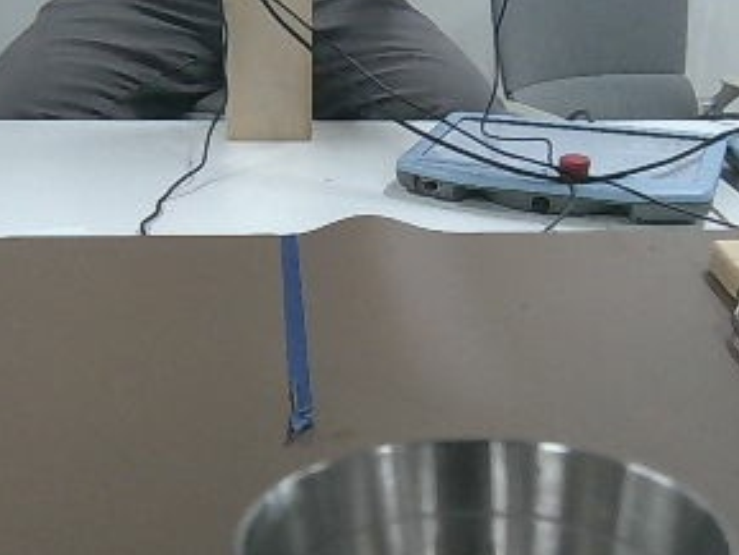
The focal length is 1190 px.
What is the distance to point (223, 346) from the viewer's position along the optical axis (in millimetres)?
573

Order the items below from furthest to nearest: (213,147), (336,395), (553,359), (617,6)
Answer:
1. (617,6)
2. (213,147)
3. (553,359)
4. (336,395)

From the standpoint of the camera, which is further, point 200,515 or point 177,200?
point 177,200

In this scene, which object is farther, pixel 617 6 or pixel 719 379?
pixel 617 6

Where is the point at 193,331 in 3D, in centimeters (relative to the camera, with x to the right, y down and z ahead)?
(-8.7, 2.7, 58.9)

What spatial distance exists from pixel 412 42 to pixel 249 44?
0.299m

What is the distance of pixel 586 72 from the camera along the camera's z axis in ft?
7.296

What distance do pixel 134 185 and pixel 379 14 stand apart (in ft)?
1.721

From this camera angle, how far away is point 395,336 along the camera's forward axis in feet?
1.923

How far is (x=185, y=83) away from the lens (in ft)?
4.989

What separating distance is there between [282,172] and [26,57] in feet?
1.461

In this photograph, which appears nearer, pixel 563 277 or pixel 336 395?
pixel 336 395

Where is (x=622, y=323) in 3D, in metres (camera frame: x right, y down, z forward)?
(0.129, 0.023, 0.604)

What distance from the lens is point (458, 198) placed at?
1124 mm

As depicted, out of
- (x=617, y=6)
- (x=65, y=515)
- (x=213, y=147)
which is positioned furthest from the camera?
(x=617, y=6)

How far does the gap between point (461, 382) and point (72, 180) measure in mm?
721

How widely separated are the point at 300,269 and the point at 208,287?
0.055 meters

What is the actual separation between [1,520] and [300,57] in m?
0.913

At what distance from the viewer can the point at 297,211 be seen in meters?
1.093

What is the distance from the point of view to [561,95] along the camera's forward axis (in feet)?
7.114

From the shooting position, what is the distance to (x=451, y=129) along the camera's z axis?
1.257 meters

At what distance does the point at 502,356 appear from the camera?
0.566 meters

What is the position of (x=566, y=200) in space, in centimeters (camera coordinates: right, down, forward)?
(17.8, -6.9, 107.5)
